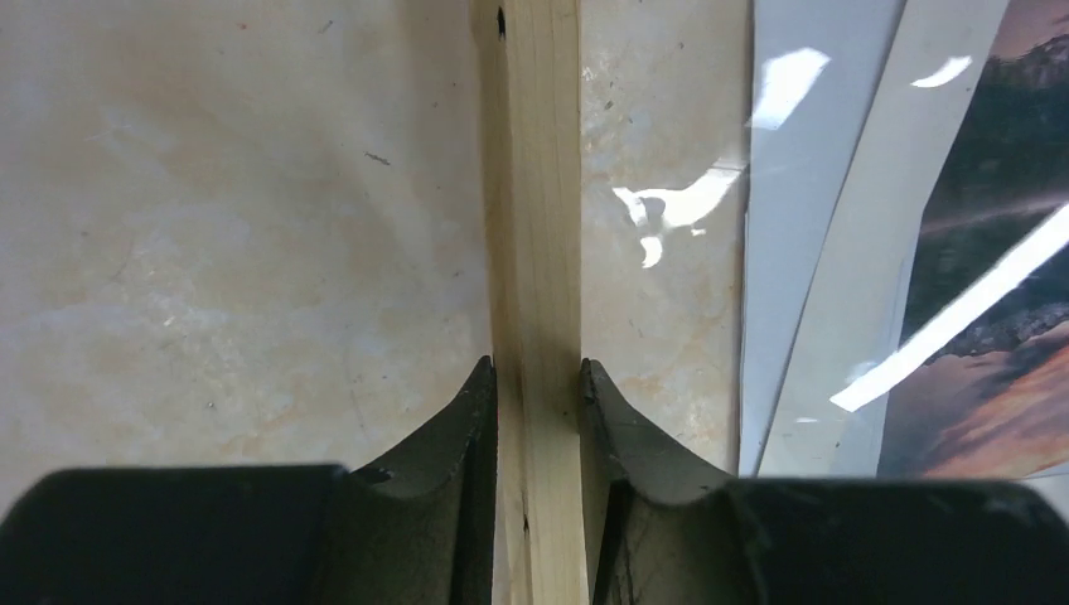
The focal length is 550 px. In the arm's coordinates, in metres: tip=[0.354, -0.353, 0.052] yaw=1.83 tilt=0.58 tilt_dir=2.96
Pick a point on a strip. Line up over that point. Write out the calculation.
Strip: pixel (537, 189)
Spot straight below the gripper: (543, 373)
Error right in the image ≈ -0.005 m
Error up in the image ≈ 0.052 m
Image right, in the arm's axes = (cos(yaw), sin(yaw)) = (cos(1.83), sin(1.83)) = (-0.256, 0.967)
Image up, in the arm's axes = (-sin(yaw), cos(yaw)) = (-0.967, -0.256)
Move = error right · image right + error up · image up = -0.005 · (-0.256, 0.967) + 0.052 · (-0.967, -0.256) = (-0.049, -0.018) m
Goal = tip + move = (0.354, -0.353) + (-0.049, -0.018) = (0.305, -0.371) m
Length of the move = √((-0.049)² + (-0.018)²) = 0.052 m
Already lined up (within 0.02 m)? 0.052 ≥ 0.02, so no
